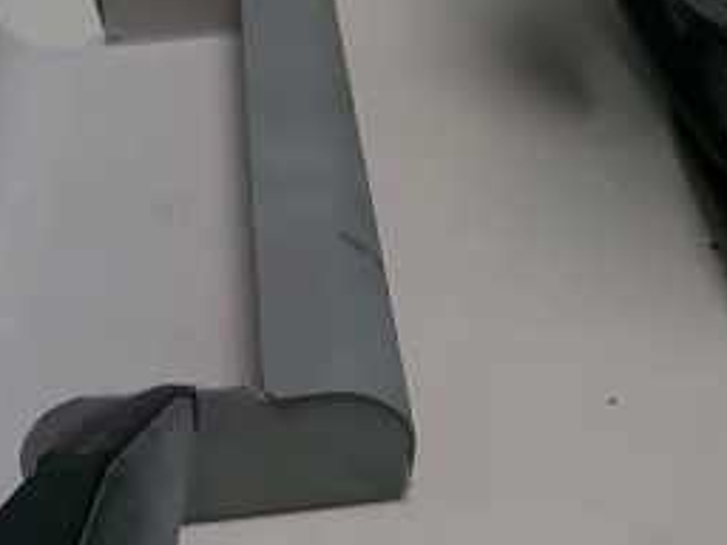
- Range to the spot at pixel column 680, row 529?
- 0.163 m.
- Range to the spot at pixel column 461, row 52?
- 0.269 m.
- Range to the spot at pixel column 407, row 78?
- 0.263 m.
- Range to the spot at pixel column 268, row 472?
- 0.165 m.
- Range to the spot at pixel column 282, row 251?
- 0.178 m.
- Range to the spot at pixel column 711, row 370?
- 0.187 m.
